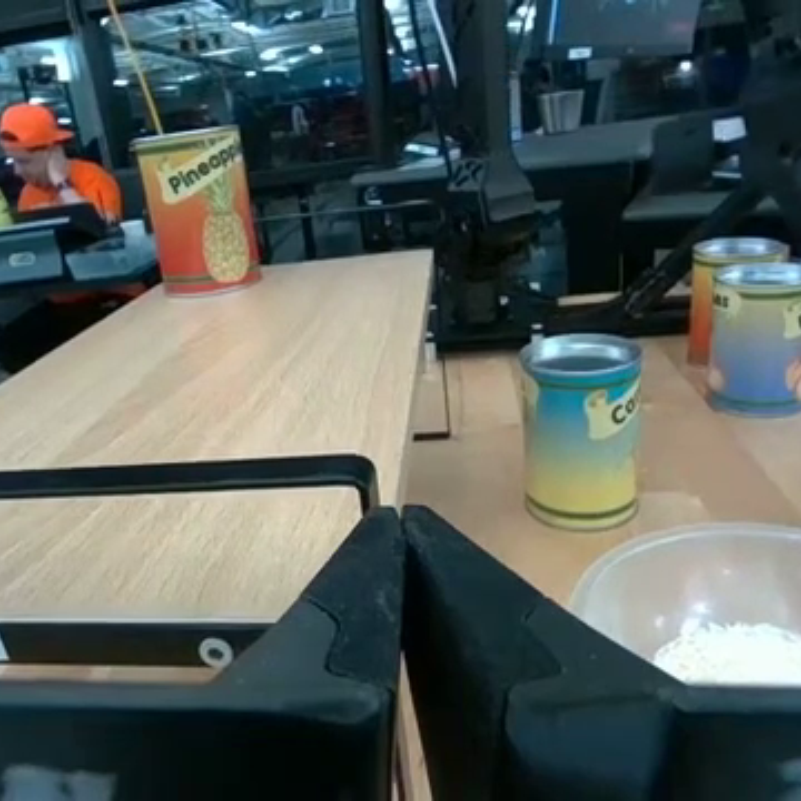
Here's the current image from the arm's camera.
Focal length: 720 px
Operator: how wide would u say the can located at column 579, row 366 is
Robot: Roughly 6.1 centimetres.
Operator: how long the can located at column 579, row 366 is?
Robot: Roughly 11.4 centimetres.
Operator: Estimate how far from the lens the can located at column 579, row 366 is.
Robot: Roughly 40.0 centimetres.
